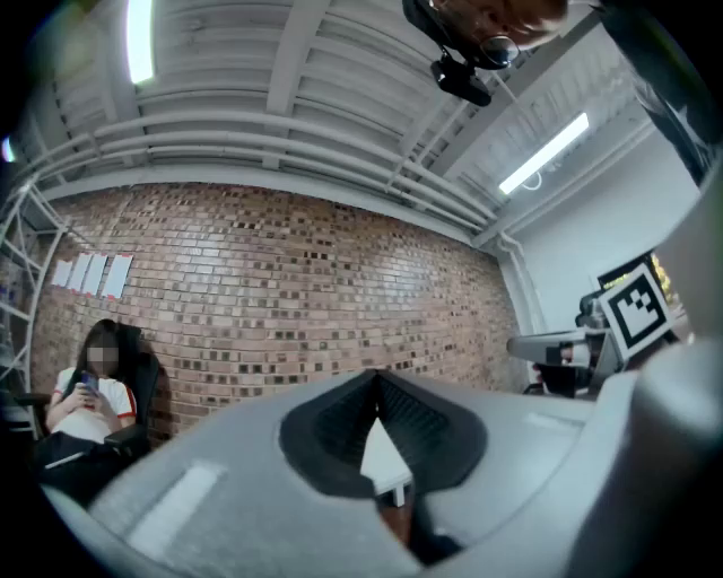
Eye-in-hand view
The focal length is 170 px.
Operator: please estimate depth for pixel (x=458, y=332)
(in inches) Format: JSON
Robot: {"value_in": 54.4}
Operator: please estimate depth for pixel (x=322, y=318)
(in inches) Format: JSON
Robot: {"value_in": 37.1}
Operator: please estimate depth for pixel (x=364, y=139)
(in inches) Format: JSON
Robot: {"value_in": 49.1}
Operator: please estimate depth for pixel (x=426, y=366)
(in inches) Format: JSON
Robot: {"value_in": 43.9}
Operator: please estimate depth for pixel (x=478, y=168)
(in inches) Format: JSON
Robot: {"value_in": 60.6}
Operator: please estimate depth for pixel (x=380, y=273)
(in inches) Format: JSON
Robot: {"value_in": 48.8}
